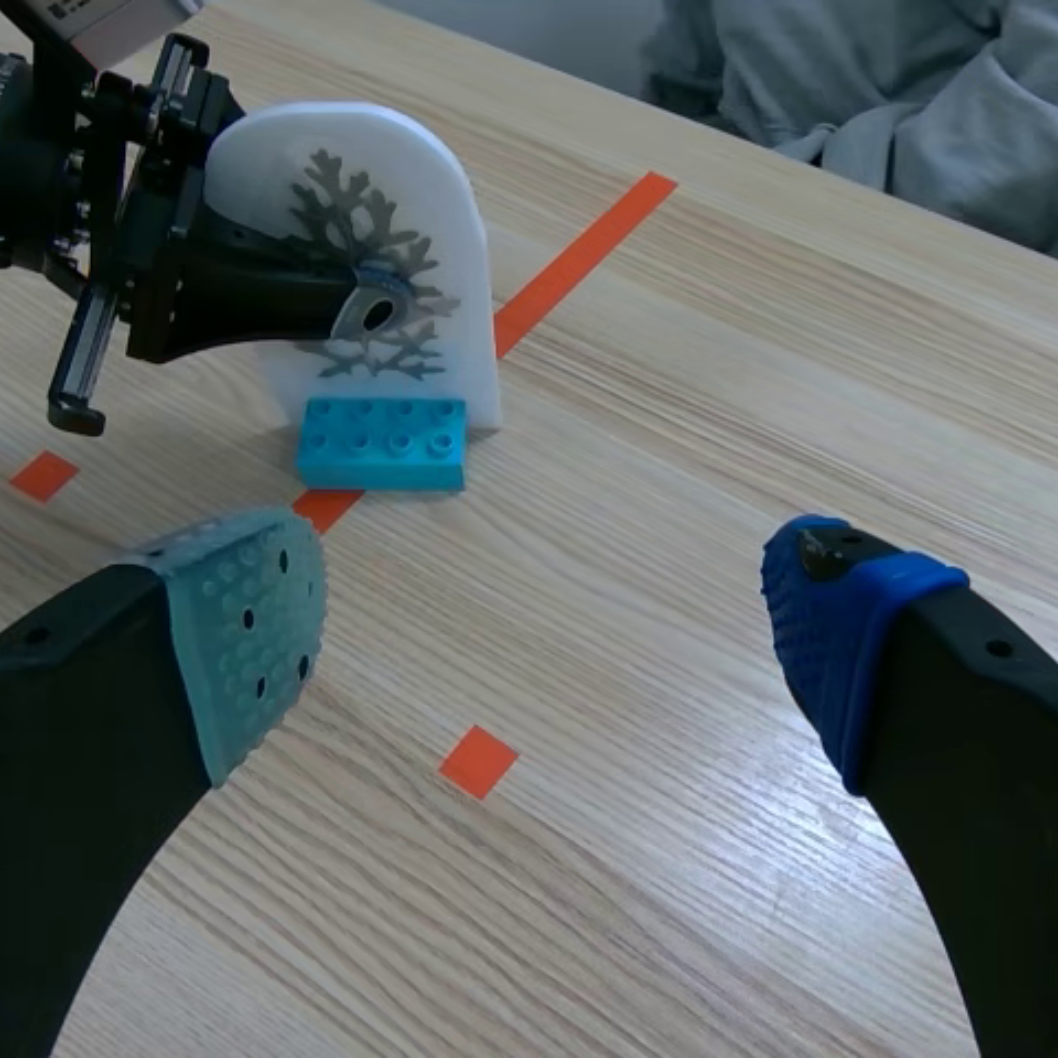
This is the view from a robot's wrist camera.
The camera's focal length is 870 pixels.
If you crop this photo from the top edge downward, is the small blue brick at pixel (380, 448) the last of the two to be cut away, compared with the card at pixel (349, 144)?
yes
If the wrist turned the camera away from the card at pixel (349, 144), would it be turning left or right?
right
